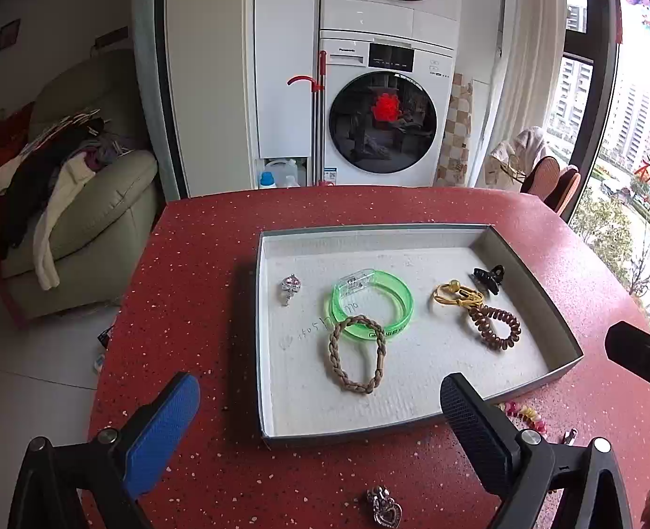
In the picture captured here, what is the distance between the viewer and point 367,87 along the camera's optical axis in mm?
1052

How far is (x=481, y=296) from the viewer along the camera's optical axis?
0.260m

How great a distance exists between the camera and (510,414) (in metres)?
0.184

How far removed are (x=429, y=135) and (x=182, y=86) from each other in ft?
3.447

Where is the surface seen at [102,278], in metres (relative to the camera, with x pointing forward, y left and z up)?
(0.753, 0.731, -0.028)

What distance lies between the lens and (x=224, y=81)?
0.757 metres

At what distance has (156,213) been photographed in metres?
0.986

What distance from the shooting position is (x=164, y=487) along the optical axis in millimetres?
137

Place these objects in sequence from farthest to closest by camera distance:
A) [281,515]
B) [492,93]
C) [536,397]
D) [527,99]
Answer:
[492,93]
[527,99]
[536,397]
[281,515]

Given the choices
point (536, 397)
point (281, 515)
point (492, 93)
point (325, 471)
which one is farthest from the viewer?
point (492, 93)

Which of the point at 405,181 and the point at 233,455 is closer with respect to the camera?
the point at 233,455

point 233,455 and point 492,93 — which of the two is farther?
point 492,93

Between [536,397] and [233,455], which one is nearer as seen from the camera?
[233,455]

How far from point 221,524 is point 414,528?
0.128m

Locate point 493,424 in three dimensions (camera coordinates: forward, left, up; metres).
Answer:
(0.067, -0.052, -0.047)

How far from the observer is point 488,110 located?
1.261 m

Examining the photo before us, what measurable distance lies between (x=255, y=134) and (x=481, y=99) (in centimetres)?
117.2

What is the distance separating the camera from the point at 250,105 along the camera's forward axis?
90.4 centimetres

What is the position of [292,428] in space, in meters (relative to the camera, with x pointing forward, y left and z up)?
(0.180, 0.022, -0.114)

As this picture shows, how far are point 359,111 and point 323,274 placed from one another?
1070mm

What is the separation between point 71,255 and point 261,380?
2.973ft

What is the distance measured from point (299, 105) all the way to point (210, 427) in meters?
1.240

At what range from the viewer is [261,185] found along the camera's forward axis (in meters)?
1.202
